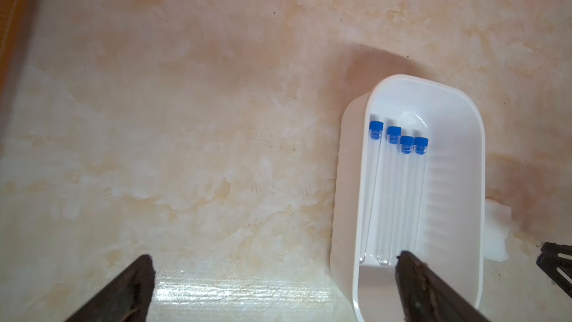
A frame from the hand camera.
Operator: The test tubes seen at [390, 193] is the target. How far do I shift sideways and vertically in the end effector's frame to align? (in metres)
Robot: It's 0.156 metres to the right and 0.122 metres down in the gripper's frame.
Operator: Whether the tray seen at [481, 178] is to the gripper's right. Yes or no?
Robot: yes
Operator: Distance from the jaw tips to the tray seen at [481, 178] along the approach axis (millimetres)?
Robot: 154 millimetres or so.
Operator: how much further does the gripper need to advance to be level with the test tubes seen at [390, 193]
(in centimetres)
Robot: 17.8 centimetres.
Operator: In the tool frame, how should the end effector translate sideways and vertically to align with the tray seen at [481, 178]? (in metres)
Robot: In the gripper's own frame, pointing the fingers straight at the tray seen at [481, 178] calls for a shift of 0.239 metres to the right and 0.080 metres down.
